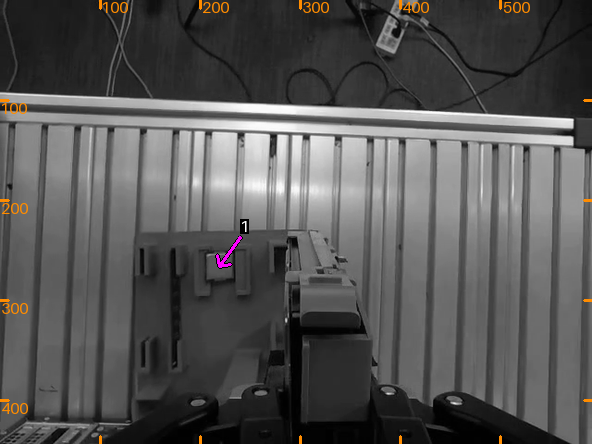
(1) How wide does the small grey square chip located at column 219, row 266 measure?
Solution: I'd say 1.3 inches.
